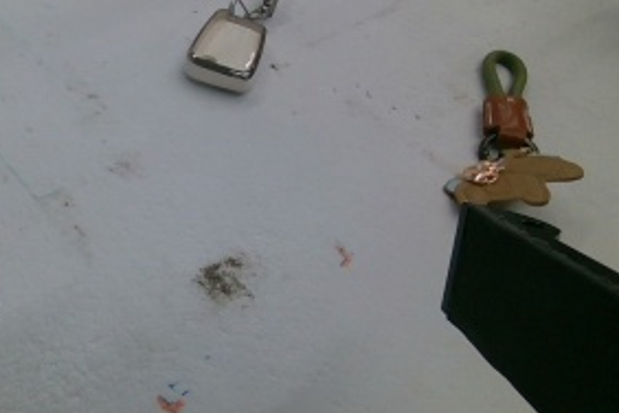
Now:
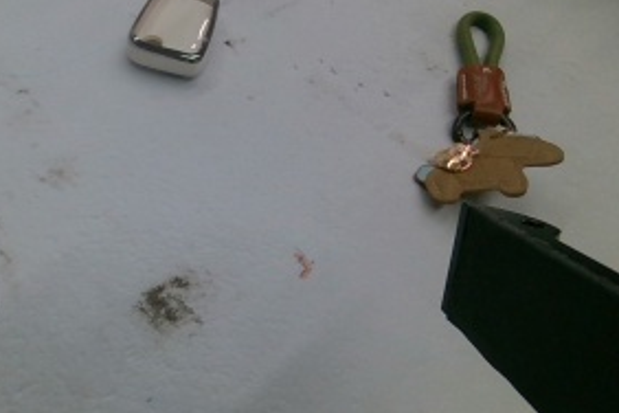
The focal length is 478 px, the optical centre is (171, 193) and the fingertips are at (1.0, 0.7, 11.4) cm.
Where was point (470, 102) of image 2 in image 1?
[496, 126]
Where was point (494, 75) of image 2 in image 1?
[518, 105]
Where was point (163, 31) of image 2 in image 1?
[217, 52]
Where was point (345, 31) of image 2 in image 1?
[379, 62]
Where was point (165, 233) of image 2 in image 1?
[220, 221]
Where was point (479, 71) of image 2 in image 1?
[504, 100]
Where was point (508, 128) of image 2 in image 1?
[531, 149]
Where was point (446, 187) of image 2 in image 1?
[474, 197]
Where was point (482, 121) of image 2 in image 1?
[507, 143]
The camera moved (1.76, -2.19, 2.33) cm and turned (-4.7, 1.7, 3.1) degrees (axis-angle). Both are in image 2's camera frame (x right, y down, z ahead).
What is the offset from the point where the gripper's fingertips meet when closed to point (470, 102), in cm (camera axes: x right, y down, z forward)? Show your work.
Same point in image 1: (496, 126)
Lens distortion: small
Corrected for the turn = (496, 126) rotated by (4.7, -1.7, -3.1) degrees = (476, 70)
Parallax in y = 70 - 102 = -32 px
Pixels from centre = 70 - 193 = -123 px
Depth = (focal length * move down - pixels from centre * move ahead) / parallax = (478 * (-2.19) - (-123) * 2.33) / (-32) = (-1046.82 - (-286.59)) / (-32) = -760.23 / (-32) = 23.8 cm
Right of the camera = (x - centre x) * depth / focal length = (470 - 171) * 23.8 / 478 = 14.9 cm
Down from the camera = (y - centre y) * depth / focal length = (102 - 193) * 23.8 / 478 = -4.5 cm
From the fingertips = (right, down, depth) - fingertips = (14.9, -4.5, 23.8) - (1.0, 0.7, 11.4) = (13.9, -5.2, 12.4) cm
If I closed now, would that point be between the fingertips? no
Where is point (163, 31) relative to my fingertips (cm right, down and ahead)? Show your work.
Same point in image 1: (217, 52)
Lens distortion: small
Corrected for the turn = (217, 52) rotated by (4.7, -1.7, -3.1) degrees = (195, 7)
Parallax in x = 195 - 163 = 32 px
Pixels from centre = 195 - 171 = 24 px
Depth = (focal length * move right - pixels from centre * move ahead) / parallax = (478 * 1.76 - 24 * 2.33) / 32 = (841.28 - 55.92) / 32 = 785.36 / 32 = 24.5 cm
Right of the camera = (x - centre x) * depth / focal length = (163 - 171) * 24.5 / 478 = -0.4 cm
Down from the camera = (y - centre y) * depth / focal length = (31 - 193) * 24.5 / 478 = -8.3 cm
From the fingertips = (right, down, depth) - fingertips = (-0.4, -8.3, 24.5) - (1.0, 0.7, 11.4) = (-1.4, -9.0, 13.1) cm
If I closed now, would that point be between the fingertips? no
